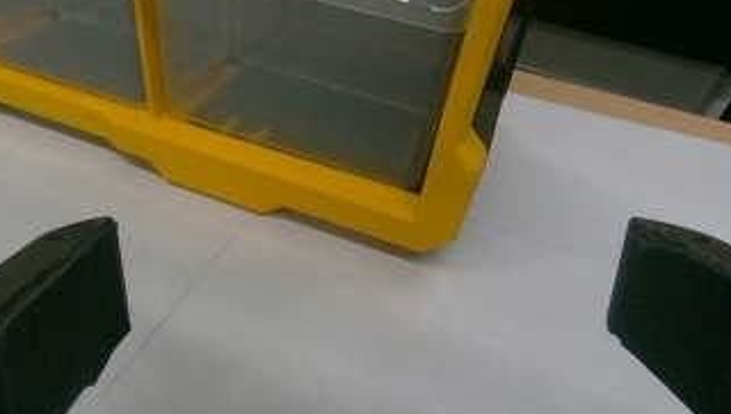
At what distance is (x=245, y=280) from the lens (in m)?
0.180

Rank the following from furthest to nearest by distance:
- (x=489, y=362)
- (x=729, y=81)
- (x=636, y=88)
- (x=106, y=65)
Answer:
(x=636, y=88), (x=729, y=81), (x=106, y=65), (x=489, y=362)

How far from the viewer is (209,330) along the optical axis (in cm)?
16.1

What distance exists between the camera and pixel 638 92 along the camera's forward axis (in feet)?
4.509

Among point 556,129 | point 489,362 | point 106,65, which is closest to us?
point 489,362

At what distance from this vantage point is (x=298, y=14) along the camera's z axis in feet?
0.543

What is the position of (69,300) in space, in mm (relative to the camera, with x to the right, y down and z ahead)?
(-42, 13, 66)

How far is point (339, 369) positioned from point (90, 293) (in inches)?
3.93

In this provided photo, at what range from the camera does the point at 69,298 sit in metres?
0.066

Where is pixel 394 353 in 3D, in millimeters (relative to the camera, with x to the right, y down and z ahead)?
(9, 49, 166)

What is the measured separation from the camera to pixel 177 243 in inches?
7.45

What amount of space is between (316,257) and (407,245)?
0.118 ft

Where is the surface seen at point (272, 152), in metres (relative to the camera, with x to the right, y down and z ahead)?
(-0.038, -0.022, 0.201)

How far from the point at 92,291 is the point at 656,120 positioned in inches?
15.92

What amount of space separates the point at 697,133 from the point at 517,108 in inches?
5.96

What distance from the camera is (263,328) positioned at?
16.5 centimetres

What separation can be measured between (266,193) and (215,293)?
0.047 metres

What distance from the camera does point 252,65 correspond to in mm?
184

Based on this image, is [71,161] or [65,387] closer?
[65,387]

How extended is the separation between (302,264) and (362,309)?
30 millimetres

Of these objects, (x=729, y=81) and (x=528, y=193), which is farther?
(x=729, y=81)

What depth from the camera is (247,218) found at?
0.675ft

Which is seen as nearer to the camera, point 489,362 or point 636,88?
point 489,362
